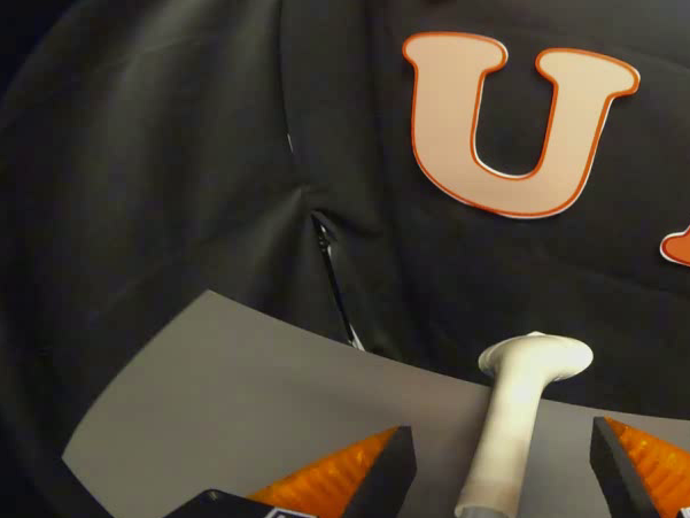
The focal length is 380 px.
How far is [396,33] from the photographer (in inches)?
19.74

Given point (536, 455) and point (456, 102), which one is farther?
point (456, 102)

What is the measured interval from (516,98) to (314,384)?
1.600 ft

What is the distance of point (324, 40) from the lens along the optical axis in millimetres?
564

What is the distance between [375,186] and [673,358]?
2.452 feet

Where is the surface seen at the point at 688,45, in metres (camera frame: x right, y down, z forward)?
(0.389, -0.350, 0.259)

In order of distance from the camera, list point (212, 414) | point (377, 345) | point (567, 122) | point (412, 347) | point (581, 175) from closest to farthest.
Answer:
point (212, 414), point (567, 122), point (581, 175), point (412, 347), point (377, 345)

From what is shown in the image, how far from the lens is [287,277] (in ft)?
2.911

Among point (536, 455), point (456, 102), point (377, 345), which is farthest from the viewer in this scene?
point (377, 345)

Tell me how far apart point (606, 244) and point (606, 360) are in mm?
340

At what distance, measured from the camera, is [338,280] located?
3.149 ft

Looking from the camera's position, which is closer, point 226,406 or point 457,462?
point 457,462

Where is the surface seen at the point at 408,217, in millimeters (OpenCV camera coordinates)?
(117, -90, 707)

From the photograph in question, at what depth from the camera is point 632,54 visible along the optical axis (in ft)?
1.057

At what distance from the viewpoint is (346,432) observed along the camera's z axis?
0.259 meters

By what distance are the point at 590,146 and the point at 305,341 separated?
47.1 centimetres

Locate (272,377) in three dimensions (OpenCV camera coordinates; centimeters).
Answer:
(-7.2, 11.4, 31.9)

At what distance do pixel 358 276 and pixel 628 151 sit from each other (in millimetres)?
661

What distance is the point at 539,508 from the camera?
170 mm

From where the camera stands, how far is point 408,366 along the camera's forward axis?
1.017 ft

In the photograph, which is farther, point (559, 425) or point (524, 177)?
point (524, 177)

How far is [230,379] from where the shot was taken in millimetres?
321

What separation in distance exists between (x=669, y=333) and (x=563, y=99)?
55.5 centimetres
